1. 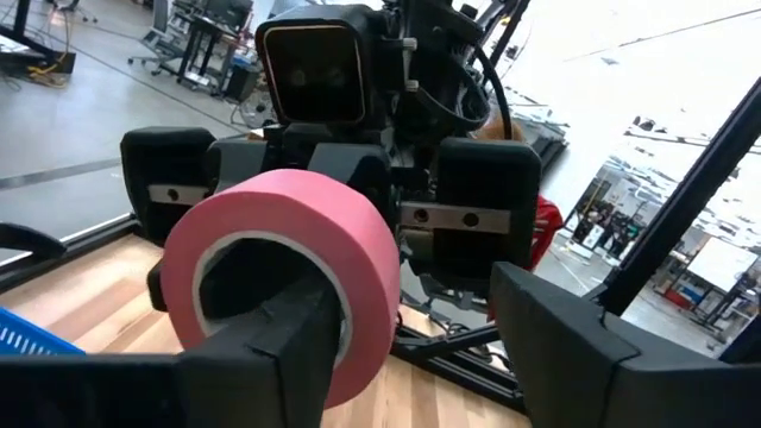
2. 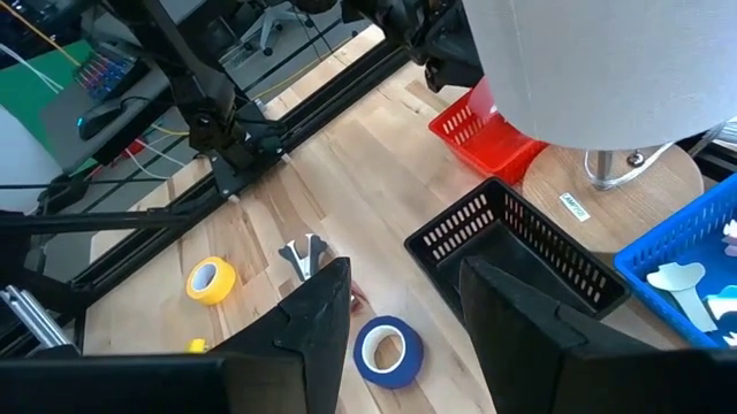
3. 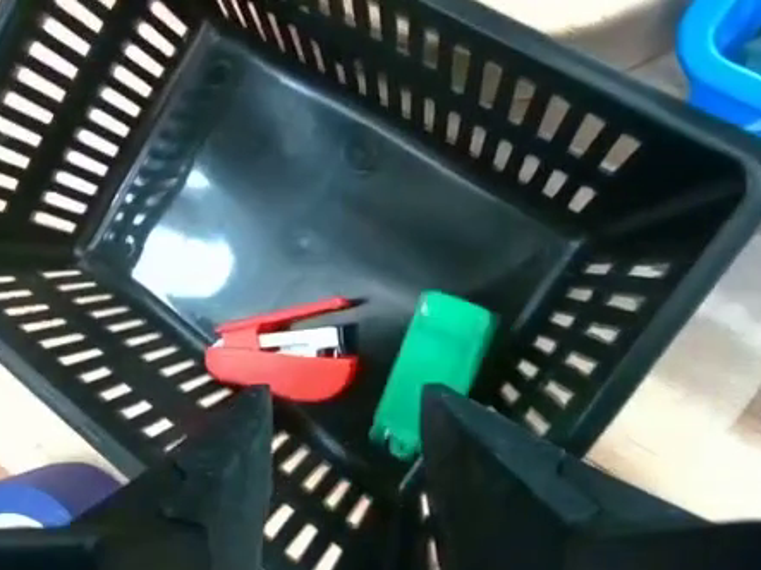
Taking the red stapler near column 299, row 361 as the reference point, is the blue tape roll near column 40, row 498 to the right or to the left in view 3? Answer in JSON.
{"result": "left"}

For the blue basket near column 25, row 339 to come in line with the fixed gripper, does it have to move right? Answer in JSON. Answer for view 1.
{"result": true}

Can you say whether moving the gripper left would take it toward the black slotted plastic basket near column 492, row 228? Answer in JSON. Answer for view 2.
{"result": false}

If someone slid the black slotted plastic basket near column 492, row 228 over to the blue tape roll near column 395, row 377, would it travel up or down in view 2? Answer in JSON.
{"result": "down"}

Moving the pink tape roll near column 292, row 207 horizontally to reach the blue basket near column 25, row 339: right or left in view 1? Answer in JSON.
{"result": "left"}

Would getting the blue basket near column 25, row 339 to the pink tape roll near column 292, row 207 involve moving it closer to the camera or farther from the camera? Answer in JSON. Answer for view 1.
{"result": "closer"}

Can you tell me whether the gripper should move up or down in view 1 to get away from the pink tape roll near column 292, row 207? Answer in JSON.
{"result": "down"}

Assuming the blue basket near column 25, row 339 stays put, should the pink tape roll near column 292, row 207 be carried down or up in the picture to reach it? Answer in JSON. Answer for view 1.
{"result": "down"}

